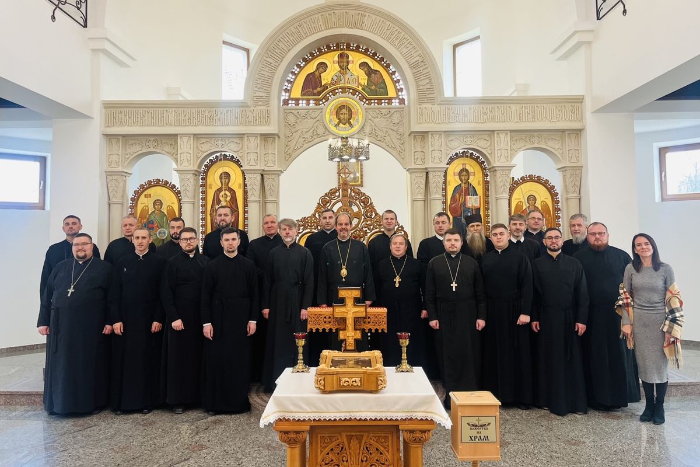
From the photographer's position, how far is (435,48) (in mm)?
11727

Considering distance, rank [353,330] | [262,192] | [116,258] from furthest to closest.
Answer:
[262,192] > [116,258] > [353,330]

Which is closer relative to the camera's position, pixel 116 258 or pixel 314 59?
pixel 116 258

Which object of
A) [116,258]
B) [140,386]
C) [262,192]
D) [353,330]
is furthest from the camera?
[262,192]

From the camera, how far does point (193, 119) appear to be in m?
6.92

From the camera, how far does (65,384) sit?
15.4 feet

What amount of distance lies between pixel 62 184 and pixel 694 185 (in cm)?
1026

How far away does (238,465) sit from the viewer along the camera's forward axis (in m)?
3.53

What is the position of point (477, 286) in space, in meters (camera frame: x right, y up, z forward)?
(1.28, -0.53, 4.84)

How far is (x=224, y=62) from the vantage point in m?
11.8

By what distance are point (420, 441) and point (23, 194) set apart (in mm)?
8879

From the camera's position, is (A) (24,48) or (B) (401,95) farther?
(B) (401,95)

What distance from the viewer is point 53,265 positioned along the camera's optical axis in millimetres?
5656

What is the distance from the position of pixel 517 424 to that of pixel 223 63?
10.5 m

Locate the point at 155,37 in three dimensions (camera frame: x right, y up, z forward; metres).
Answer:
(-3.74, 3.78, 9.30)

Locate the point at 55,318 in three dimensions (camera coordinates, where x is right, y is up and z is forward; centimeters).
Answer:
(-293, -84, 481)

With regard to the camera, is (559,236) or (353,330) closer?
(353,330)

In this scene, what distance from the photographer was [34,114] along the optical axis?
23.2ft

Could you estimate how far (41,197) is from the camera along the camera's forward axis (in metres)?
8.82

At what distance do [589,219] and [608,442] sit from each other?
357 cm

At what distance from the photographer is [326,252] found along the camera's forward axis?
5.04m

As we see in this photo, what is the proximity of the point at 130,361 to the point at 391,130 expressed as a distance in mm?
4572

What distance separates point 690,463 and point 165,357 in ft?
15.2
